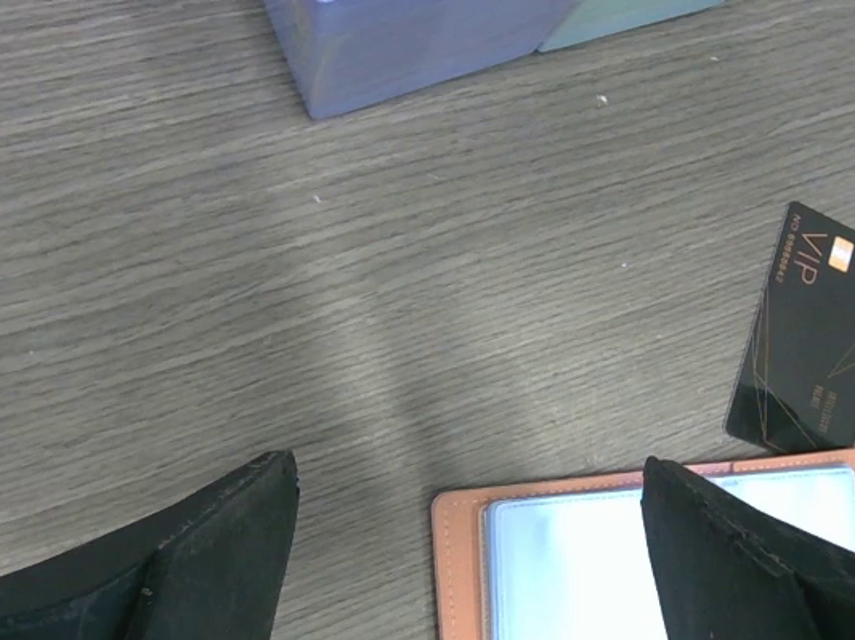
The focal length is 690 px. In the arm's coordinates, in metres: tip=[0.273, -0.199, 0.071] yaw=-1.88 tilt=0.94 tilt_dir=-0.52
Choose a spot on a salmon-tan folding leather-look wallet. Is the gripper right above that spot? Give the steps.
Salmon-tan folding leather-look wallet: at (462, 509)
Going straight down, the gripper lands at: (414, 457)
Offset right in the picture ≈ 0.013 m
Offset up in the picture ≈ -0.016 m
Picture right, in the arm's axes = (cos(yaw), sin(yaw)) = (cos(-1.88), sin(-1.88)) = (-0.304, -0.953)
Picture up, in the arm's axes = (-sin(yaw), cos(yaw)) = (0.953, -0.304)
Move = offset right × picture right + offset up × picture up = 0.013 × (-0.304, -0.953) + (-0.016) × (0.953, -0.304) = (-0.019, -0.008) m
Goal = tip + move = (0.273, -0.199) + (-0.019, -0.008) = (0.254, -0.207) m
Distance to move = √((-0.019)² + (-0.008)²) = 0.021 m
Lined up (within 0.02 m)? 0.021 ≥ 0.02, so no
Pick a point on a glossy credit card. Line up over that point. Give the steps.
Glossy credit card: at (807, 368)
Going straight down, the gripper lands at: (414, 457)
Offset right in the picture ≈ 0.140 m
Offset up in the picture ≈ 0.029 m
Picture right, in the arm's axes = (cos(yaw), sin(yaw)) = (cos(-1.88), sin(-1.88)) = (-0.304, -0.953)
Picture up, in the arm's axes = (-sin(yaw), cos(yaw)) = (0.953, -0.304)
Move = offset right × picture right + offset up × picture up = 0.140 × (-0.304, -0.953) + 0.029 × (0.953, -0.304) = (-0.015, -0.142) m
Goal = tip + move = (0.273, -0.199) + (-0.015, -0.142) = (0.258, -0.341) m
Distance to move = √((-0.015)² + (-0.142)²) = 0.143 m
Lined up to begin with (within 0.02 m)? 0.143 ≥ 0.02, so no
